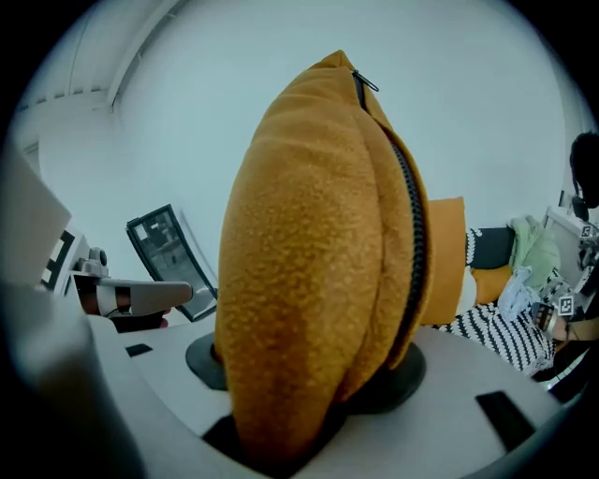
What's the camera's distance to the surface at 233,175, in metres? 0.671 metres
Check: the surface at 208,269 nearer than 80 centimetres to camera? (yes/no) No
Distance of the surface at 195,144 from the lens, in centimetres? 62.8 centimetres
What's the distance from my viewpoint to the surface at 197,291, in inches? 42.1 inches
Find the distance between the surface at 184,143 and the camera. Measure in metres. 0.636 metres
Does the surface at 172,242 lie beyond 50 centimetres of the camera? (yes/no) Yes
